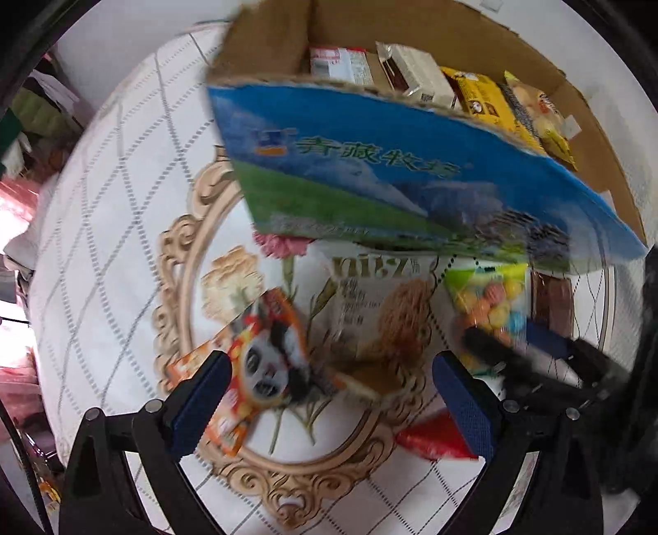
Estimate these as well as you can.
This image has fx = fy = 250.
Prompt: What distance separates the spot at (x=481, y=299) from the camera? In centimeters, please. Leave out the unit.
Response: 15.6

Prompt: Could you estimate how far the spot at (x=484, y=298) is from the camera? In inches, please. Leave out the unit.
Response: 6.2

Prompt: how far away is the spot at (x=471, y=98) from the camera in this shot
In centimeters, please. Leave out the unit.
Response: 15.3

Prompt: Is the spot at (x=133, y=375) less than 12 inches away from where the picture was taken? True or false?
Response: true

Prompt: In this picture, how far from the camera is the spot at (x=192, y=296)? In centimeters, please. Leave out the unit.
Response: 14.9

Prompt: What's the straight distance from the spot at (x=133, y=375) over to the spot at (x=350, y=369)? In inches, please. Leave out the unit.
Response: 6.3

